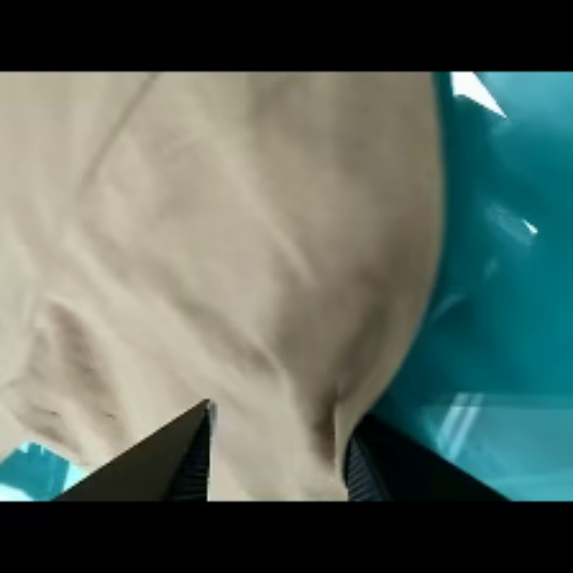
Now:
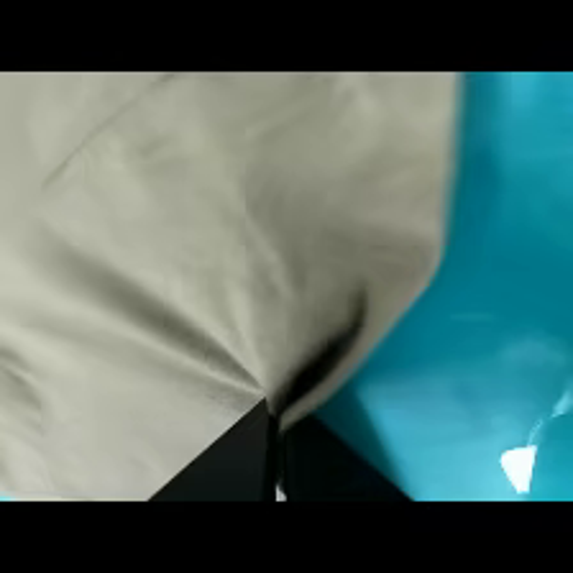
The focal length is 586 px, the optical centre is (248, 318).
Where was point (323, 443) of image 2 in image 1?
on the gripper
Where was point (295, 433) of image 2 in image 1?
on the gripper
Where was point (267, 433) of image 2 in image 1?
on the gripper
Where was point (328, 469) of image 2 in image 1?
on the gripper
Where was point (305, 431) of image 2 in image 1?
on the gripper
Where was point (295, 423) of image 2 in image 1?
on the gripper
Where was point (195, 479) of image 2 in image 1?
on the gripper
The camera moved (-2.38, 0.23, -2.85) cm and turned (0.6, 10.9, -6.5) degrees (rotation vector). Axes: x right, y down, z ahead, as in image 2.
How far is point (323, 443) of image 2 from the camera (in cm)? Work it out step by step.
In image 1: it moves with the camera, so can't triangulate
Depth ≈ 15.5 cm
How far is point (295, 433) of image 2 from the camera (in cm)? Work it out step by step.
In image 1: it moves with the camera, so can't triangulate
Depth ≈ 16.4 cm
